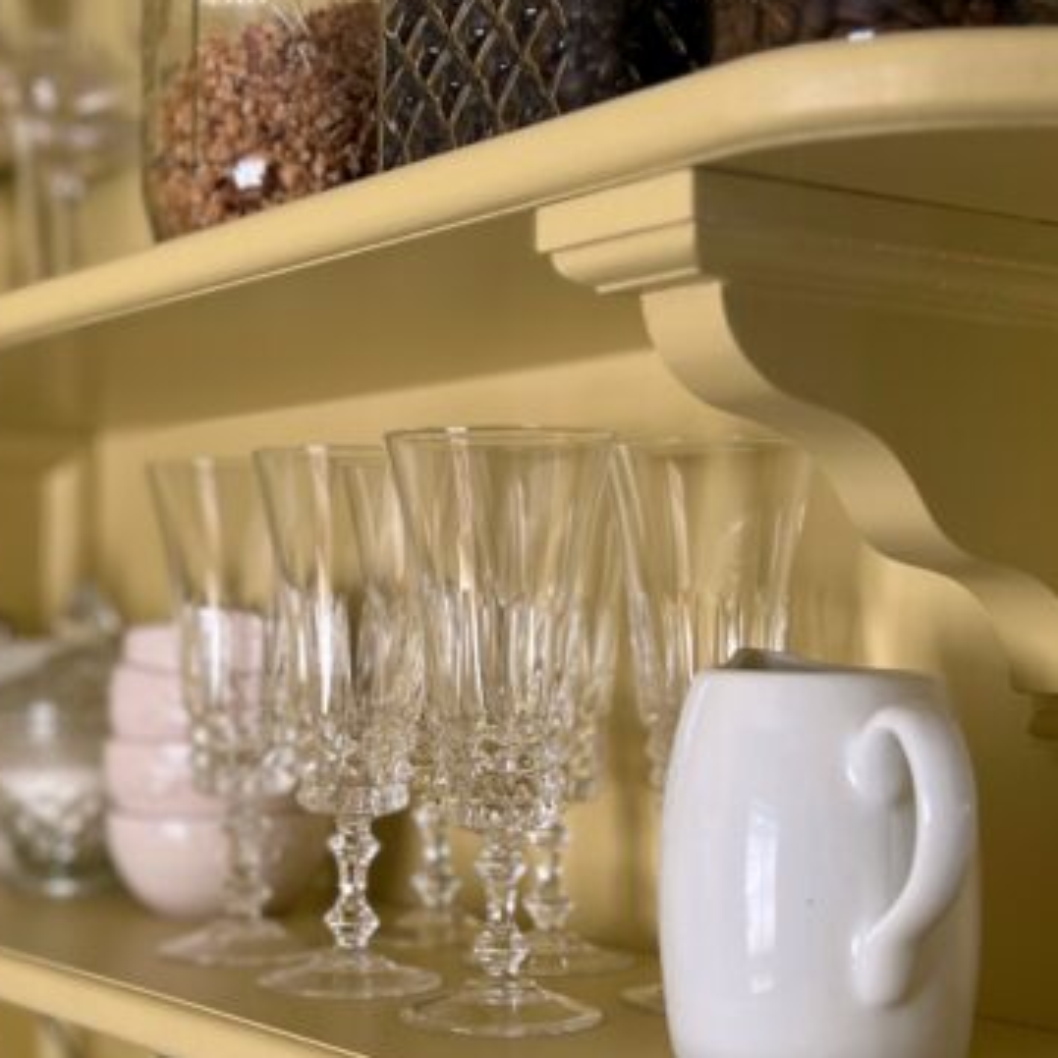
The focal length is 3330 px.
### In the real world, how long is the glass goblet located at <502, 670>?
17.3 centimeters

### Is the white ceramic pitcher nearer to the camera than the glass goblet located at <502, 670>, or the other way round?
The white ceramic pitcher

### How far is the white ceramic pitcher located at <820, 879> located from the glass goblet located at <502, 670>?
15.7 centimeters

